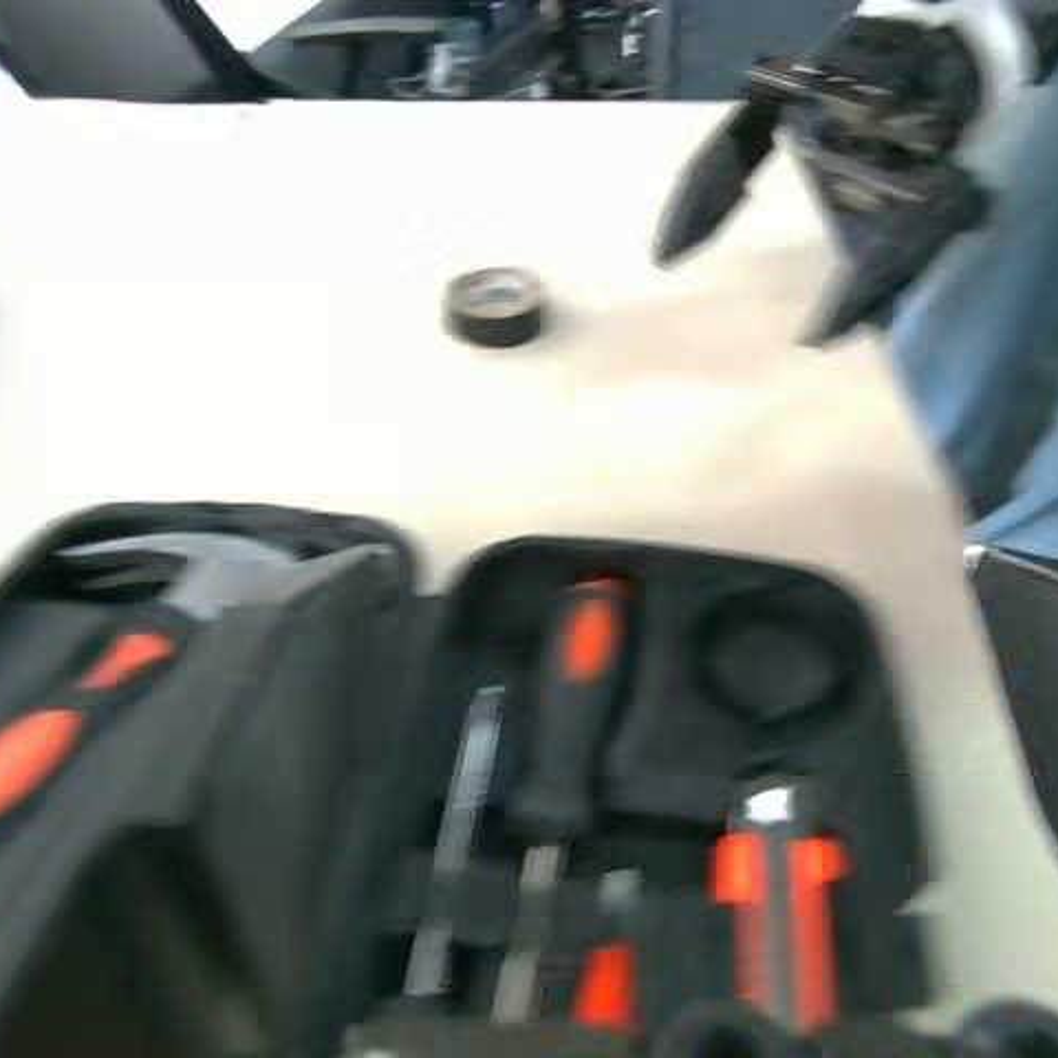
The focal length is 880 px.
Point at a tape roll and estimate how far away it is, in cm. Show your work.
Position in the image: (490, 305)
Edge pixels: (444, 307), (541, 307)
Apparent size = 541 - 444 = 97 px
Actual size ≈ 4.8 cm
Depth = focal length * actual size / apparent size = 880 * 4.8 / 97 = 43.5 cm
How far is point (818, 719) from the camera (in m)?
0.262
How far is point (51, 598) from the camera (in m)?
0.284
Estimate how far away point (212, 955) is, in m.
0.070
